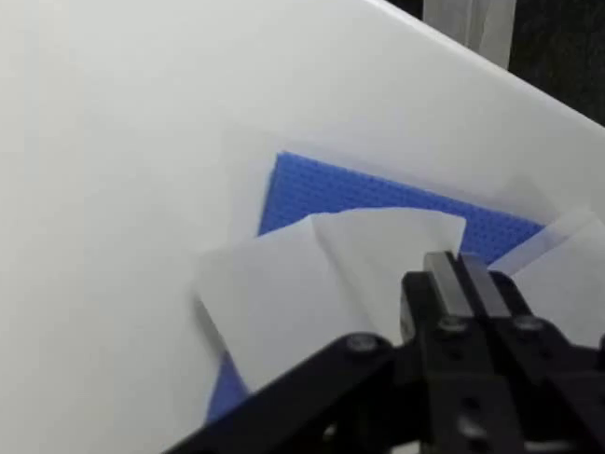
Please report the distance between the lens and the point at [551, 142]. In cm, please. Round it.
Roughly 25 cm
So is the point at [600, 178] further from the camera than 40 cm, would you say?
No
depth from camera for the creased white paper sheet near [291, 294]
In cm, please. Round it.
Roughly 27 cm
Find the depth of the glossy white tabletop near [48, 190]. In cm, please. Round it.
Roughly 28 cm
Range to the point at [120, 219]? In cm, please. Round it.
Roughly 28 cm
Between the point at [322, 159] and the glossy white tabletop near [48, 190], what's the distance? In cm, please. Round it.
Roughly 12 cm
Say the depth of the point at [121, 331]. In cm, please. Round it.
Roughly 29 cm
